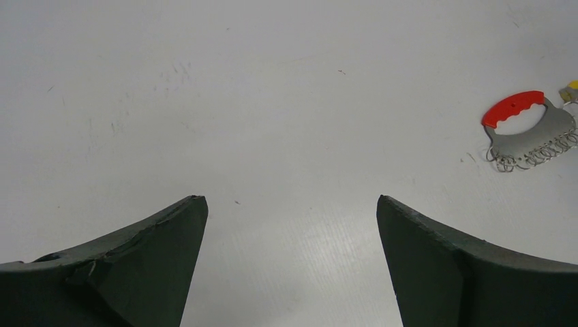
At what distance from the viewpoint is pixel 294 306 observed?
1.086 feet

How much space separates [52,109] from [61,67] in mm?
64

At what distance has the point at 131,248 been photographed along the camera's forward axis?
0.082 m

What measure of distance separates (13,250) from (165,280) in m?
0.360

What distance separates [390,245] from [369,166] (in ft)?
0.876

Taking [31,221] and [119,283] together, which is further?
[31,221]

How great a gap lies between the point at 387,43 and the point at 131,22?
0.383 meters

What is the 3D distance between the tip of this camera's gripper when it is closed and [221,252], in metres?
0.226

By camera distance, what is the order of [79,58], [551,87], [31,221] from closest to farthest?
[31,221], [79,58], [551,87]

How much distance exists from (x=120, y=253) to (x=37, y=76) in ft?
1.525

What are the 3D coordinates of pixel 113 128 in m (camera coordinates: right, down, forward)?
(-0.234, -0.049, 0.382)

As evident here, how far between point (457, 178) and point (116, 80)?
0.479m

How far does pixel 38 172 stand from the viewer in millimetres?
360

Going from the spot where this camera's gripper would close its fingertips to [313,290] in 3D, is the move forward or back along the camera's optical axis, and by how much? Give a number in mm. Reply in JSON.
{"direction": "forward", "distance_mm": 188}

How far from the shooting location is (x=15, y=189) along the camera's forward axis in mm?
352

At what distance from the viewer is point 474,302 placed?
6.8 cm

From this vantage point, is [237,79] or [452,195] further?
[237,79]

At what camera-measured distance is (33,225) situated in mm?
341

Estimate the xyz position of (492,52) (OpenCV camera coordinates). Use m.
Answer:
(0.310, -0.178, 0.455)

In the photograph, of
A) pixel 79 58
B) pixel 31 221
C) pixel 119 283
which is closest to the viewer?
pixel 119 283

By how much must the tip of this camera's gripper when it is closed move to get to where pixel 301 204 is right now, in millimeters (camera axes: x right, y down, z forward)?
(12, 28, 216)

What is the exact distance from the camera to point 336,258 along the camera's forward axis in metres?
0.349

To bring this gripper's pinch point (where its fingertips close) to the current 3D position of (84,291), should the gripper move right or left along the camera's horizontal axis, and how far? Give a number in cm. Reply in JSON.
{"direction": "left", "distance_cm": 4.4}

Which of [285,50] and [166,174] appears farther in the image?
[285,50]

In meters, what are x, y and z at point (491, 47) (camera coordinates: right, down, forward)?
(0.311, -0.187, 0.458)

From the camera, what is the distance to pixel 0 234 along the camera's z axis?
33.6 centimetres

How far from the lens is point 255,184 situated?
1.214 ft
